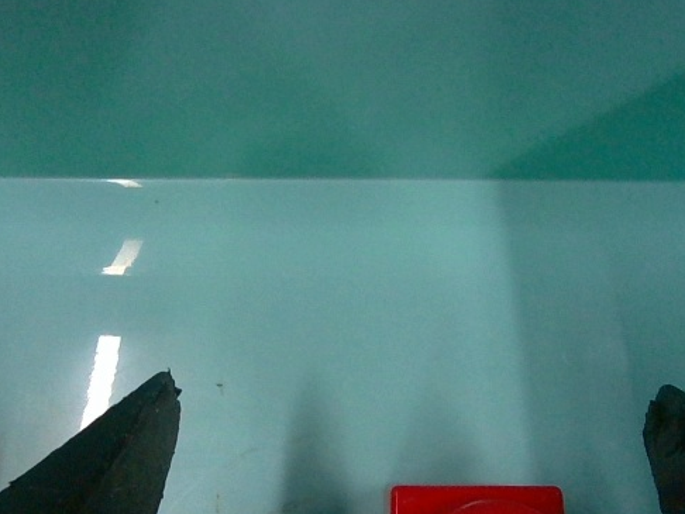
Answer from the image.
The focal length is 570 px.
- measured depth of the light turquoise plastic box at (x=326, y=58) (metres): 0.122
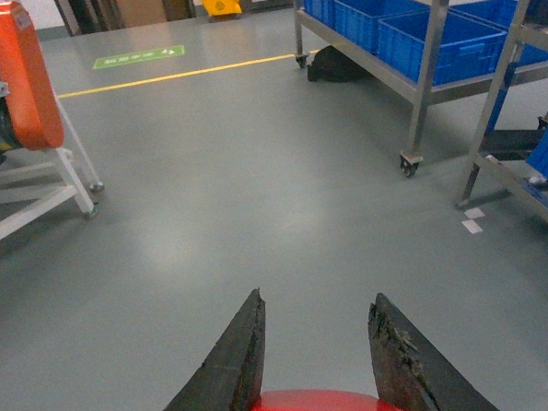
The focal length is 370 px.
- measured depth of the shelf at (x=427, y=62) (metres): 1.324
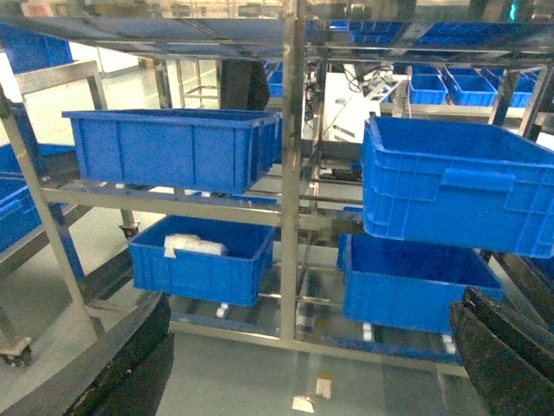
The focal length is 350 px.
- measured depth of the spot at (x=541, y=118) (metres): 1.120
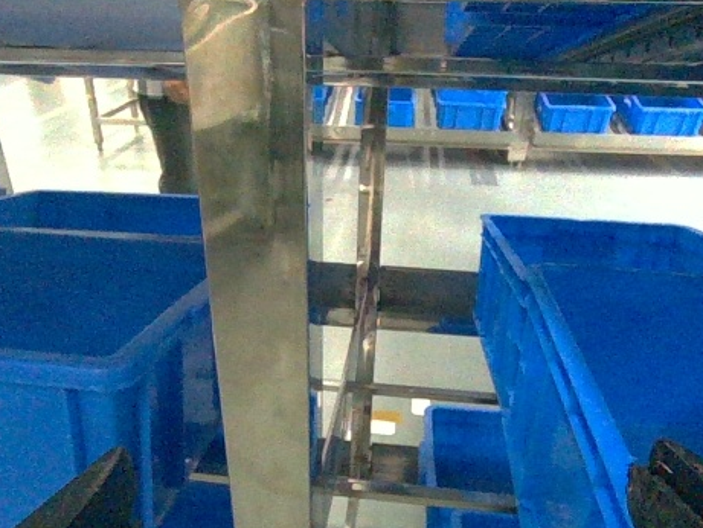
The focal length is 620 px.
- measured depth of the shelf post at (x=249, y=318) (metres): 0.226
